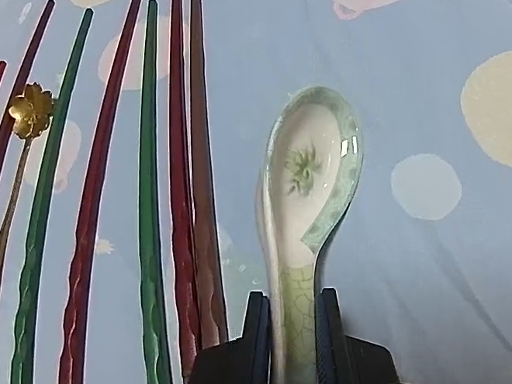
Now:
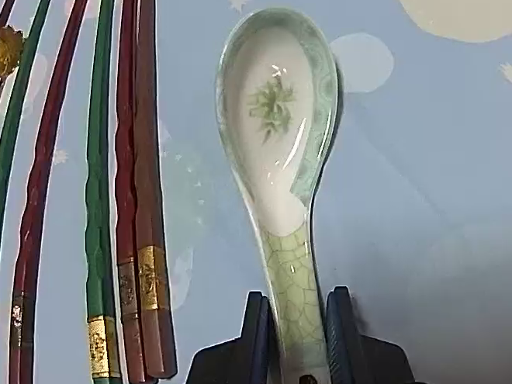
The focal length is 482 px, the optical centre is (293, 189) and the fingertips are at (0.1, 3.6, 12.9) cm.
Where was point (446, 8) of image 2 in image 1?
out of view
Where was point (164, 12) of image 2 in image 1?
[217, 101]
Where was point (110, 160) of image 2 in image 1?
[165, 262]
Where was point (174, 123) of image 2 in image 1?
[229, 221]
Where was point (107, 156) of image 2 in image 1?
[161, 257]
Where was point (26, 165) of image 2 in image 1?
[65, 250]
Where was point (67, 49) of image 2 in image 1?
[106, 123]
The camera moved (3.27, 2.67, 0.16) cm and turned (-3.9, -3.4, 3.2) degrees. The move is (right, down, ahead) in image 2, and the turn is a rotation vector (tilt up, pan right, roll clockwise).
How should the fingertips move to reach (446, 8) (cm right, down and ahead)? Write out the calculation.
Match in image 1: out of view, so can't triangulate
Estimated depth ≈ 14.9 cm
Right of the camera ≈ 5.2 cm
Down from the camera ≈ -6.1 cm
Offset = (right, down, depth) - fingertips = (5.2, -6.1, 14.9) - (0.1, 3.6, 12.9) = (5.1, -9.7, 2.0) cm
Is that point where the fingertips would close? no
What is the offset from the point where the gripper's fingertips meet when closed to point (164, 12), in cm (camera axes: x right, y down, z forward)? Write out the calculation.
Match in image 1: (217, 101)
Lens distortion: too large to triangulate
Estimated depth ≈ 18.7 cm
Right of the camera ≈ -5.4 cm
Down from the camera ≈ -7.4 cm
Offset = (right, down, depth) - fingertips = (-5.4, -7.4, 18.7) - (0.1, 3.6, 12.9) = (-5.5, -11.0, 5.8) cm
Is that point where the fingertips would close? no
